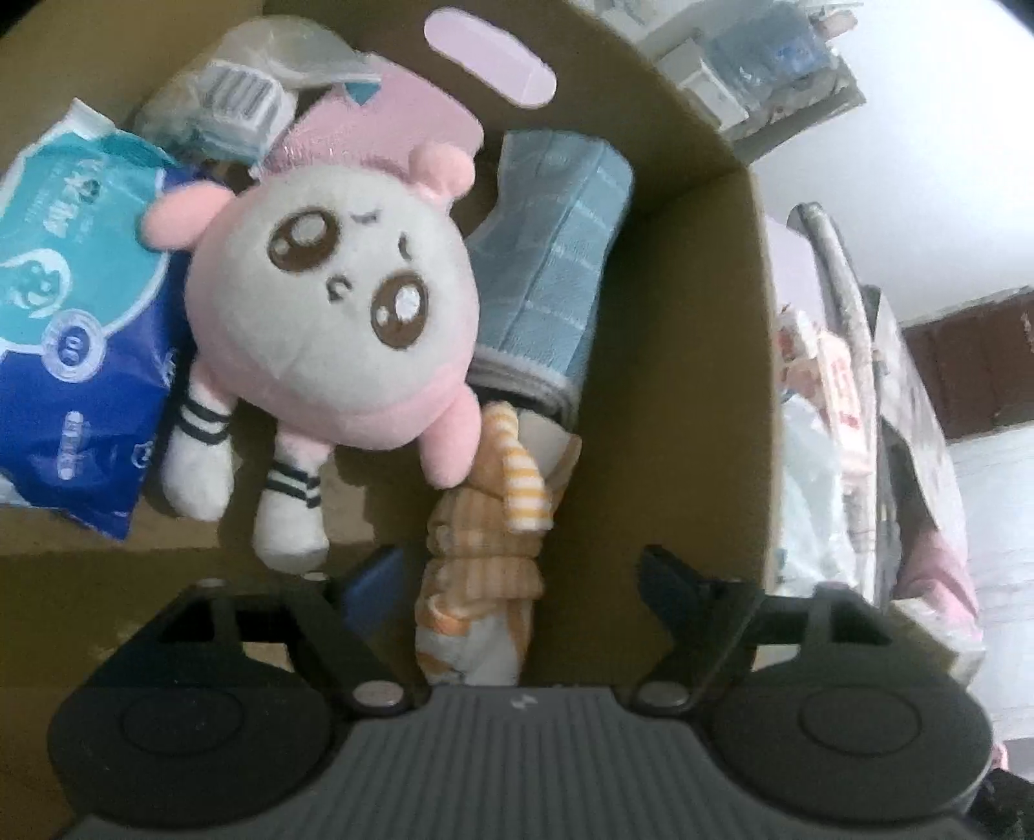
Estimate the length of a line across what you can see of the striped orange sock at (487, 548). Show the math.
Physical size: about 4.0 cm
Endpoints: (428, 533), (537, 561)
Size in the image = sqrt((537 - 428)^2 + (561 - 533)^2) = 113 px
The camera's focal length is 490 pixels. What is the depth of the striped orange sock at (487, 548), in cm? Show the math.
Distance from the camera = focal length * physical size / size in the image = 490 * 4.0 / 113 = 17.3 cm
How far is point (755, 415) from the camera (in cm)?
15.6
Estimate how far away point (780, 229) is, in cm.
56.4
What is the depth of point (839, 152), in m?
1.381
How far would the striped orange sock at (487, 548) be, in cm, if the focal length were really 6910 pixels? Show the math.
Distance from the camera = focal length * physical size / size in the image = 6910 * 4.0 / 113 = 244.6 cm
